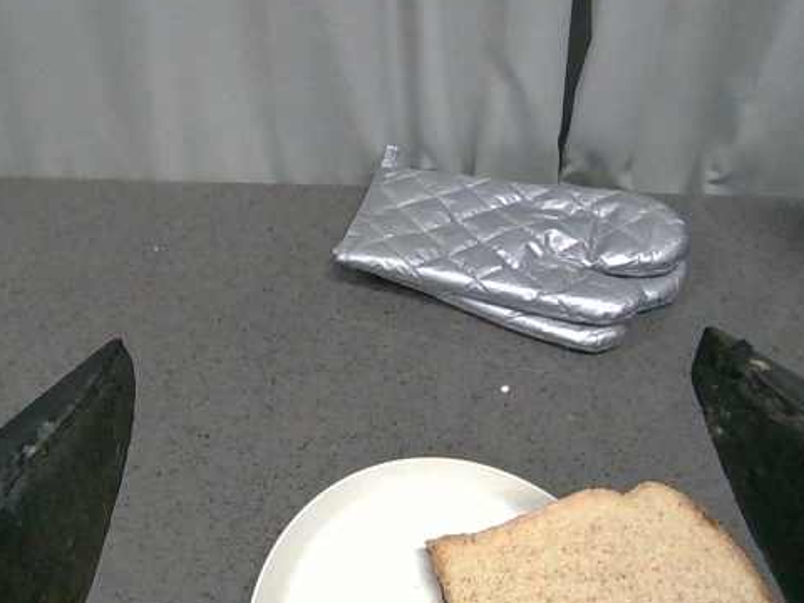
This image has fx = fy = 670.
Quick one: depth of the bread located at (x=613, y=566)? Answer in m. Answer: 0.314 meters
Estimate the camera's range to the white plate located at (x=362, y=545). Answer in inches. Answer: 13.9 inches
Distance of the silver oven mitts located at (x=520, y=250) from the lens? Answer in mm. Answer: 515 millimeters
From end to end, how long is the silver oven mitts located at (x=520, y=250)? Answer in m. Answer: 0.256 meters
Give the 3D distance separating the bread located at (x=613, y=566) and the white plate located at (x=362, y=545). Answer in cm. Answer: 12.4 centimeters
